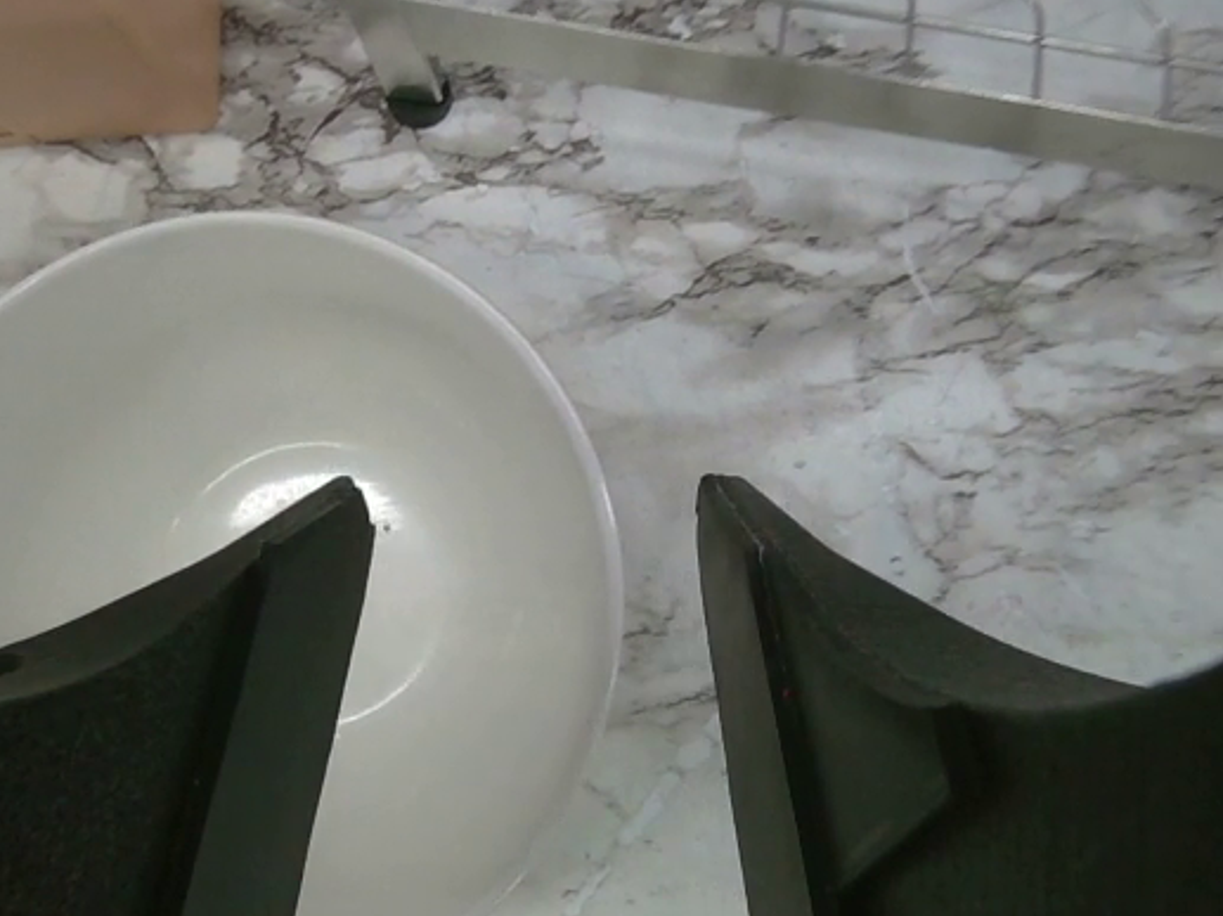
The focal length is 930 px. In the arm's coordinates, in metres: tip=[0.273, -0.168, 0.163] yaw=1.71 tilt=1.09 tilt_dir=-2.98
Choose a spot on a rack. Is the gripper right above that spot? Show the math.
Rack: pixel (1079, 50)
Going straight down, the gripper lands at: (556, 528)
Error right in the picture ≈ 0.181 m
Error up in the picture ≈ 0.168 m
Picture right, in the arm's axes = (cos(yaw), sin(yaw)) = (cos(1.71), sin(1.71)) = (-0.139, 0.990)
Picture up, in the arm's axes = (-sin(yaw), cos(yaw)) = (-0.990, -0.139)
Move = error right × picture right + error up × picture up = 0.181 × (-0.139, 0.990) + 0.168 × (-0.990, -0.139) = (-0.191, 0.156) m
Target = tip + move = (0.273, -0.168) + (-0.191, 0.156) = (0.082, -0.012) m
Length of the move = √((-0.191)² + 0.156²) = 0.247 m
Lined up (within 0.02 m)? 0.247 ≥ 0.02, so no
